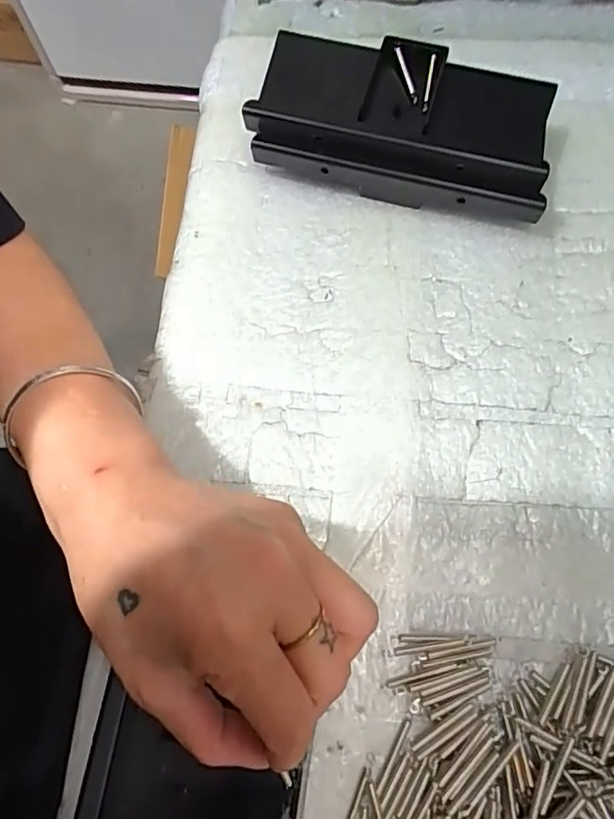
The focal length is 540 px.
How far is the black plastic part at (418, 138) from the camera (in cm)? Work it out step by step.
Edges: (241, 109), (548, 164)
Physical size ≈ 18.4 cm
Size in the image = √((548 − 241)² + (164 − 109)²) = 312 px
Distance from the camera = focal length × physical size / size in the image = 540 × 18.4 / 312 = 31.8 cm
